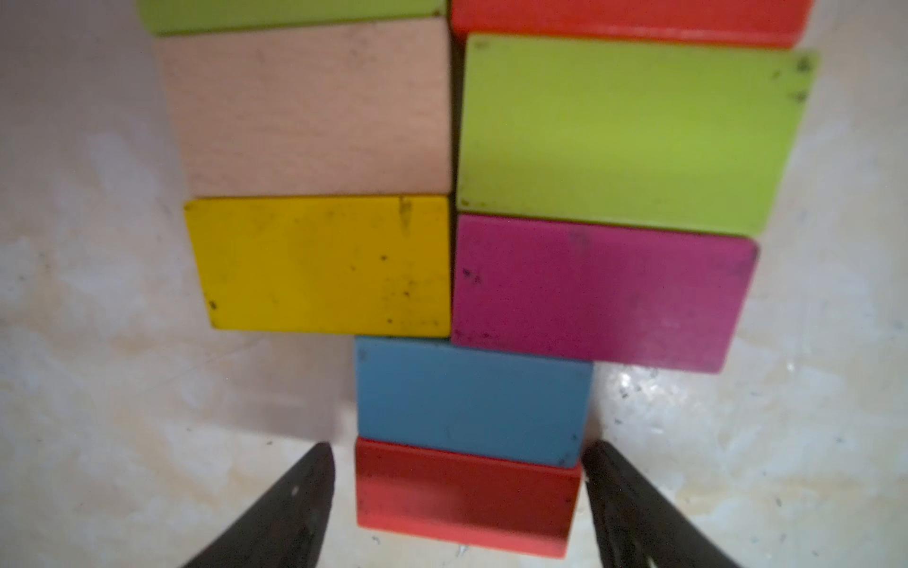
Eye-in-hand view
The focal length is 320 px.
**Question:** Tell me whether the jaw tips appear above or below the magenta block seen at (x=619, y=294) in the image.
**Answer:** below

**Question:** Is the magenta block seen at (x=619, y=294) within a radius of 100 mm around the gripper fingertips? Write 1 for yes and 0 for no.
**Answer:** 1

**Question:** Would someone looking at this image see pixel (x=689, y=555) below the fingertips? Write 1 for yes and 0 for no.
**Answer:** 1

